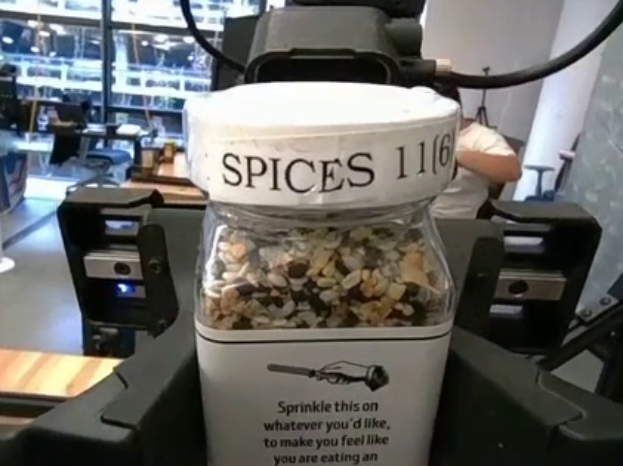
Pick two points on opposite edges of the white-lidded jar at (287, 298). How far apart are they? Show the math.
Actual size ≈ 4.1 cm
Edges: (197, 298), (453, 298)
Size in the image = 453 - 197 = 256 px
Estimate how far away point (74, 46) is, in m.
3.795
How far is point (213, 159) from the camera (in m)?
0.070
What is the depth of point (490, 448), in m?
0.072
